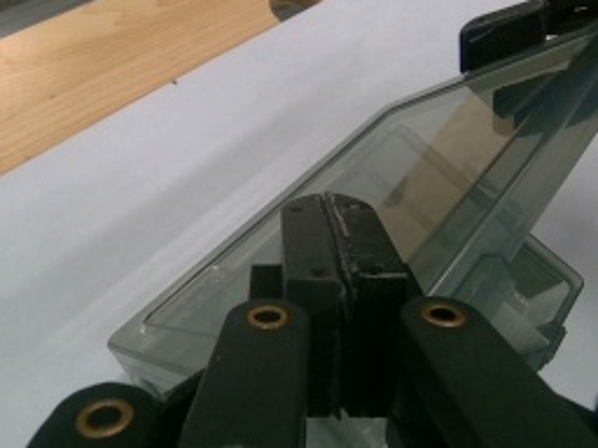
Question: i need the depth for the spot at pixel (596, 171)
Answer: 387 mm or so.

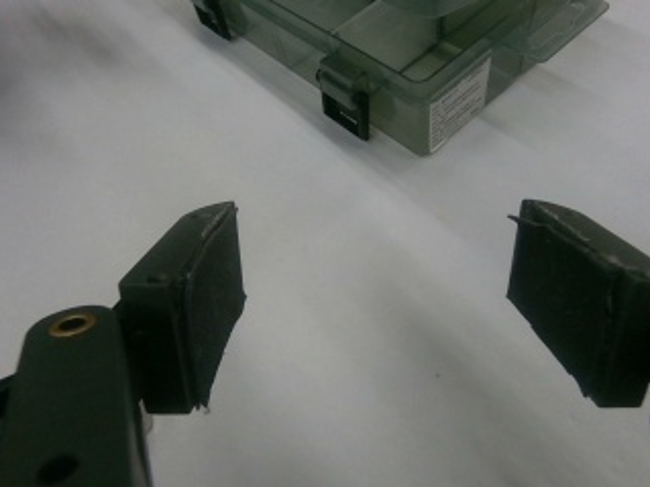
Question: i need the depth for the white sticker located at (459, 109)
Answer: 174 mm or so.

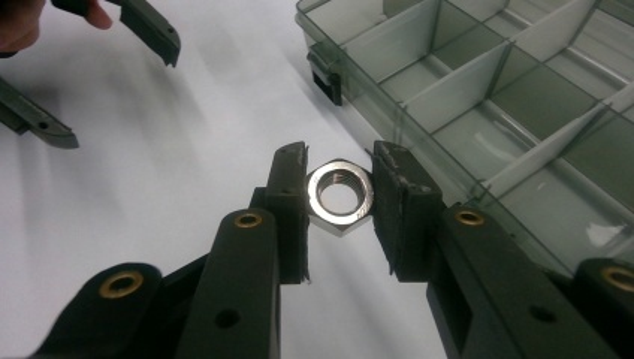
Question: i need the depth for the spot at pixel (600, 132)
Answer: 137 mm or so.

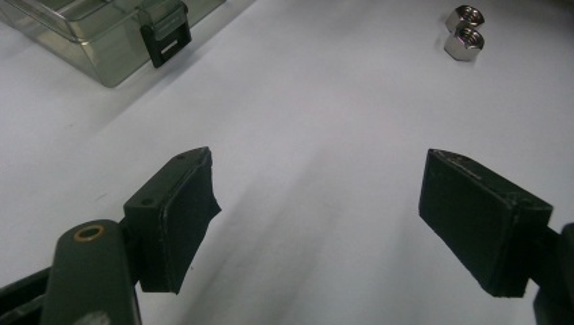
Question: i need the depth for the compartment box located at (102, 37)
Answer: 128 mm or so.

